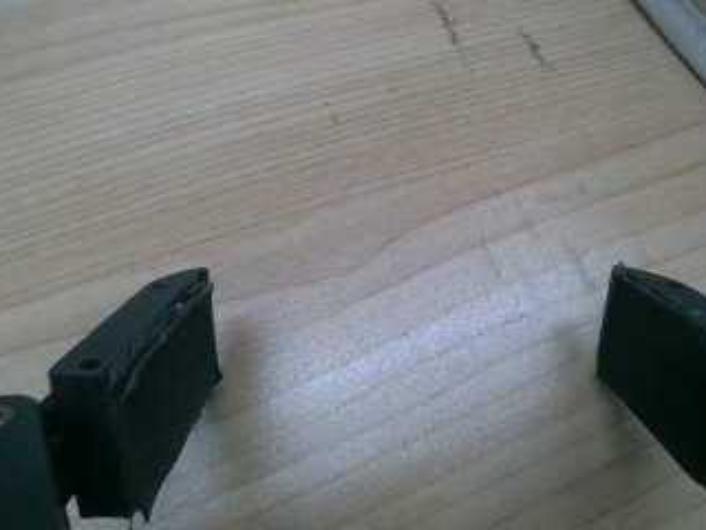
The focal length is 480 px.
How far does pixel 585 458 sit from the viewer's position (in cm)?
9.7

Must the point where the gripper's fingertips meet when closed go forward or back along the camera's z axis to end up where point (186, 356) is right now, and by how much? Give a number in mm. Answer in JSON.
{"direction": "back", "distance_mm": 34}

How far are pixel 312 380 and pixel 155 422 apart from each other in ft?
0.135

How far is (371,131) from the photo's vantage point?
0.438 ft

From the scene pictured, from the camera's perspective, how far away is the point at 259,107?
0.139 meters

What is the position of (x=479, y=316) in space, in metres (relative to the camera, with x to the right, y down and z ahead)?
(0.029, 0.012, 0.110)

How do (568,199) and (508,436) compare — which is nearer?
(508,436)

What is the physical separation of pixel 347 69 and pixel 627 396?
4.44 inches

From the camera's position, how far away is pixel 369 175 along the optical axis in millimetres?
128

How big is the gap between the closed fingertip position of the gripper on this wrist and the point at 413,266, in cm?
0.9

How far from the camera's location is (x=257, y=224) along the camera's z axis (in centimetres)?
12.3

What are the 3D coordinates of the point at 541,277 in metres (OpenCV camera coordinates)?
(0.045, 0.003, 0.113)

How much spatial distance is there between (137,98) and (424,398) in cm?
11.9

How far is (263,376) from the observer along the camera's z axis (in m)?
0.107

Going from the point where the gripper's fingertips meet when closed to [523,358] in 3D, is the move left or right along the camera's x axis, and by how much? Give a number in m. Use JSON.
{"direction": "right", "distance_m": 0.028}

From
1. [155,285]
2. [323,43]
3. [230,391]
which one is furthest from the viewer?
[323,43]

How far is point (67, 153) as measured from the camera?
13.6 cm

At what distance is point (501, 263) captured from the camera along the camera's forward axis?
0.378ft

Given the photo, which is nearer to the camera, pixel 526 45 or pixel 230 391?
pixel 230 391

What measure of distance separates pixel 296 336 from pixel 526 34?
0.378 ft

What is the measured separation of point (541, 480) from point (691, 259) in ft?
0.211

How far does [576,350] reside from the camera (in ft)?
0.348

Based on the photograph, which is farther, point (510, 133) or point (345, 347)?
point (510, 133)

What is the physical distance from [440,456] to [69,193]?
0.117 meters

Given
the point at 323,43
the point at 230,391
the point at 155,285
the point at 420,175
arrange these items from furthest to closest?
the point at 323,43, the point at 420,175, the point at 230,391, the point at 155,285

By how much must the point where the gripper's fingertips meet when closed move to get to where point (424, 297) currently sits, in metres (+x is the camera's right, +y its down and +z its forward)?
(0.007, 0.000, 0.000)

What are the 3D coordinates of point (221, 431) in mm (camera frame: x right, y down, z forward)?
(-28, 36, 103)
